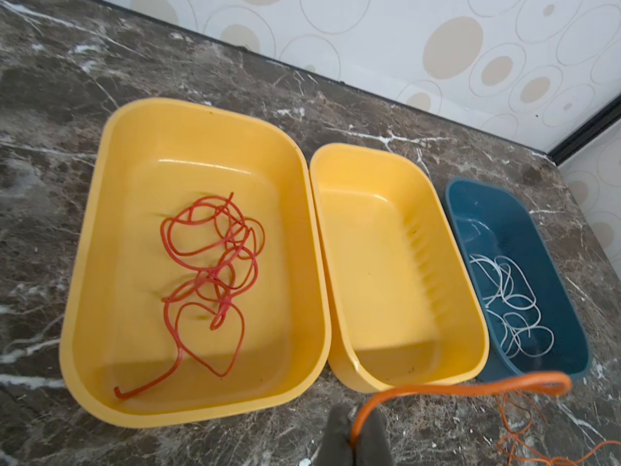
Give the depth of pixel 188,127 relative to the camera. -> 33.0 centimeters.
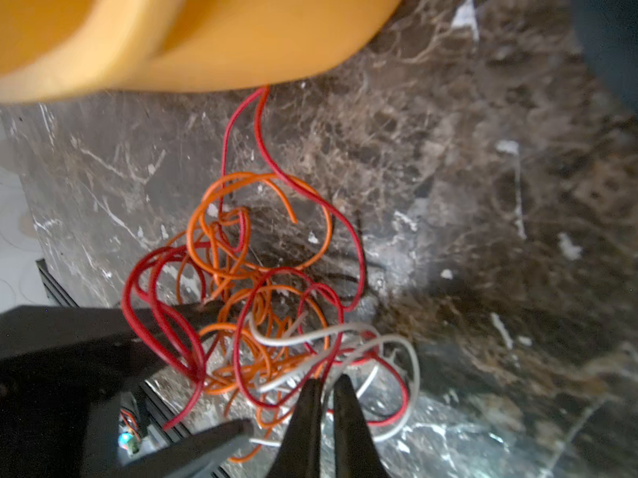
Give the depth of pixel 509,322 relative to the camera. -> 7.4 centimeters.
